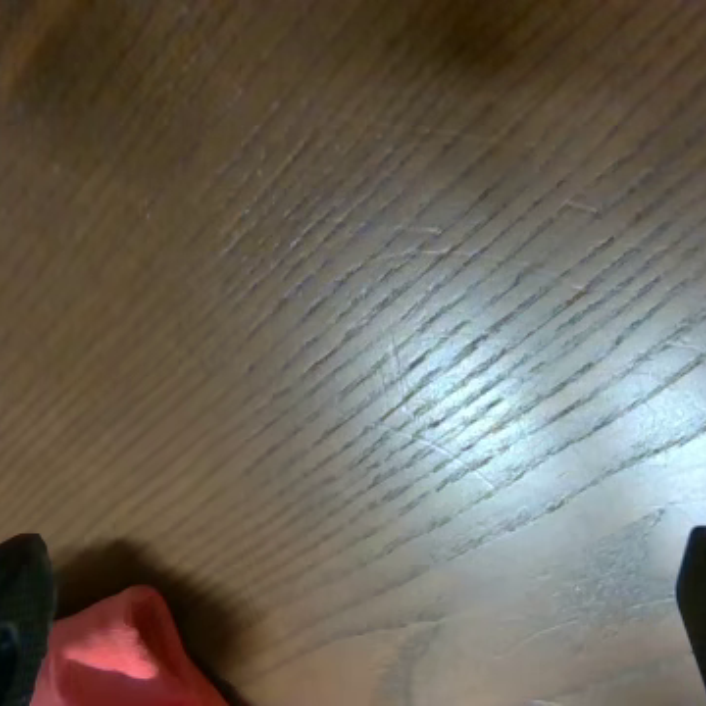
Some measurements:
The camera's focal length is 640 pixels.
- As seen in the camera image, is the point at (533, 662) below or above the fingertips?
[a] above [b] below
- [b] below
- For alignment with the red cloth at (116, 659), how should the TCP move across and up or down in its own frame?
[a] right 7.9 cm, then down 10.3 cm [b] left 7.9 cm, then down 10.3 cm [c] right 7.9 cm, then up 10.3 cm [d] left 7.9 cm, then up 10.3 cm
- [b] left 7.9 cm, then down 10.3 cm
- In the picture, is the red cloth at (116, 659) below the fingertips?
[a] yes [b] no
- [a] yes
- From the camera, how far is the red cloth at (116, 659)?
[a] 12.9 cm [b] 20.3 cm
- [b] 20.3 cm
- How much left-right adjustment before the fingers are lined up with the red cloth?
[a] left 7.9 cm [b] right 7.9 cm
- [a] left 7.9 cm
